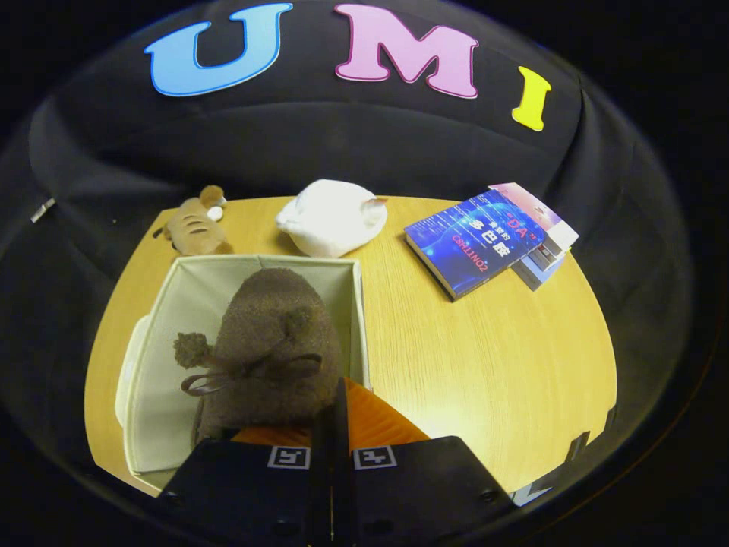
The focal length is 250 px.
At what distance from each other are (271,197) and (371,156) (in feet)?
0.945

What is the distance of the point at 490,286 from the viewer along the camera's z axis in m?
0.438

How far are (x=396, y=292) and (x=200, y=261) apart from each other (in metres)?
0.296

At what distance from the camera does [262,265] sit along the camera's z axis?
22.2 centimetres

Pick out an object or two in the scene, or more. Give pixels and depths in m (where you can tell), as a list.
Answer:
- open storage box (162,357): 0.161 m
- wooden table (493,357): 0.343 m
- brown fuzzy shoe (272,357)

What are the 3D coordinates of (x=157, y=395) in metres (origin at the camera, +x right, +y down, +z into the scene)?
(-0.184, 0.128, 0.139)

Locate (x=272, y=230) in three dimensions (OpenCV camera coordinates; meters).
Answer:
(-0.185, -0.102, 0.475)

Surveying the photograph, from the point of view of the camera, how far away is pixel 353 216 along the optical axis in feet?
1.214

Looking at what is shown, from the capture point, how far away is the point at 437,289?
1.380ft

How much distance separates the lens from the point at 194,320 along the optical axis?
0.726 ft

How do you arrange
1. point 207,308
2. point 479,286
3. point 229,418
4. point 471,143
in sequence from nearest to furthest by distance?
1. point 229,418
2. point 207,308
3. point 479,286
4. point 471,143

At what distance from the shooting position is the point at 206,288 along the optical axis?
0.775 ft

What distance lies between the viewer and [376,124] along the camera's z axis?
1.546 feet

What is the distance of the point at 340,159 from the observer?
541 millimetres

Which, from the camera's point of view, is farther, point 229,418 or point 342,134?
point 342,134

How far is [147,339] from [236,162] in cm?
52.3

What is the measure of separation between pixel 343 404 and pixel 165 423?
20.3 centimetres

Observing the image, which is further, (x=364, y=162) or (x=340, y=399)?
(x=364, y=162)
